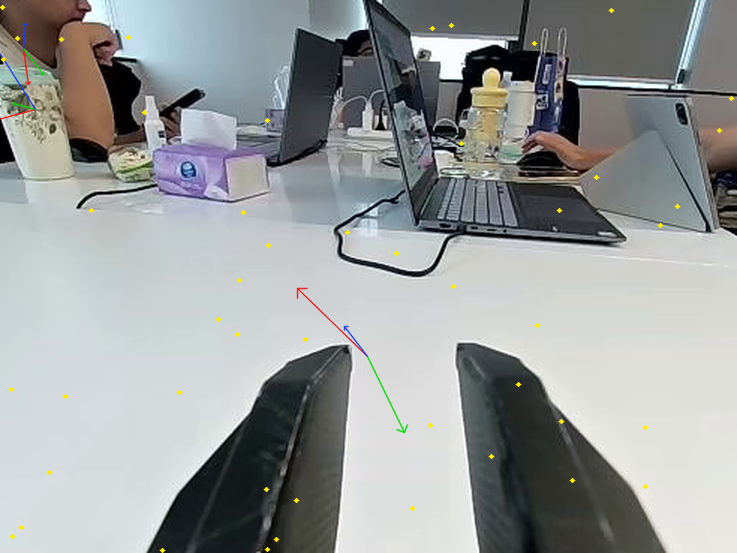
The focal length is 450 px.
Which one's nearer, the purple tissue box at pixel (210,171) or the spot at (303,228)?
The spot at (303,228)
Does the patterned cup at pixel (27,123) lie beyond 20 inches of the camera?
Yes
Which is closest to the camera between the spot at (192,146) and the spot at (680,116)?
The spot at (680,116)
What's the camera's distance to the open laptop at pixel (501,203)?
26.3 inches
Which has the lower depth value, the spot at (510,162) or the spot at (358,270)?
The spot at (358,270)
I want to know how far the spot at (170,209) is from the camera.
24.4 inches
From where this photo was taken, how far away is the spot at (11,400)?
9.9 inches
